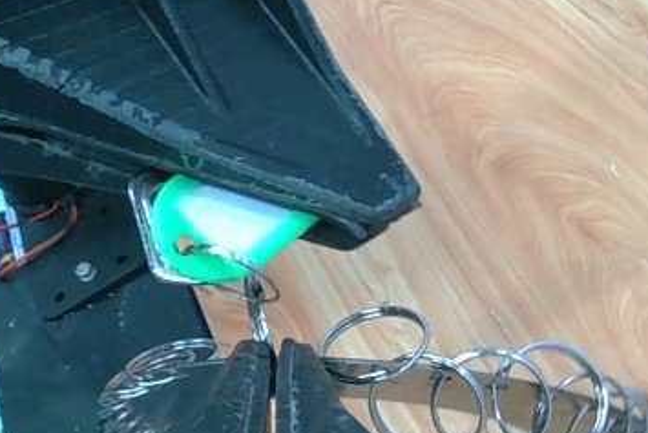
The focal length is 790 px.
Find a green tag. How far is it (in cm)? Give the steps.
Pixel: (209, 216)
Edges: (151, 217), (276, 253)
Size in pixels = √((276 - 151)² + (253 - 217)²) = 130 px
Real size ≈ 2.2 cm
Distance = focal length · real size / size in pixels = 790 · 2.2 / 130 = 13.4 cm
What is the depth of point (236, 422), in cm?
9.9
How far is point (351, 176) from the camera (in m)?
0.14
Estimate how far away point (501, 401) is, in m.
0.32
